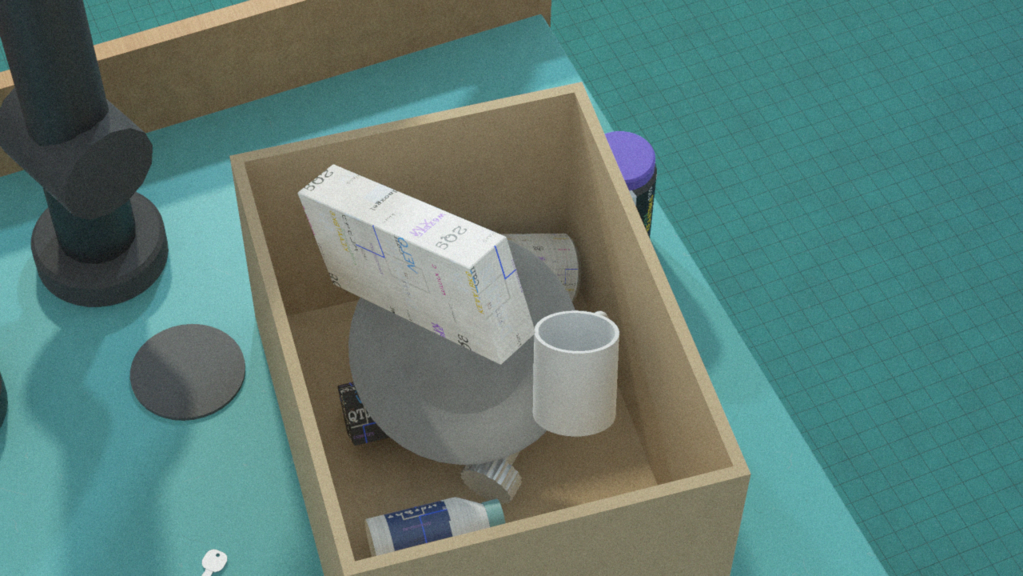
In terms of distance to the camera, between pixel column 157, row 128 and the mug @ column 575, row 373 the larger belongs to pixel column 157, row 128.
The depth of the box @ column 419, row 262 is 1.45 m.
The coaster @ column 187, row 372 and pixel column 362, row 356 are 0.20 m apart.
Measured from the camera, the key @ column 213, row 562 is 1.59 m away.
